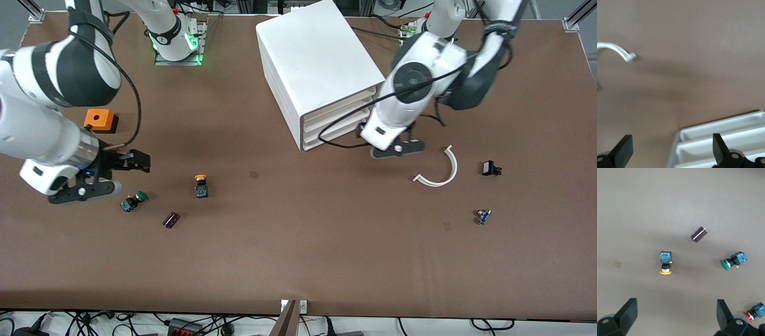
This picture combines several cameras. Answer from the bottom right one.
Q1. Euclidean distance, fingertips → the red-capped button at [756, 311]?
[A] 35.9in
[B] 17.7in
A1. B

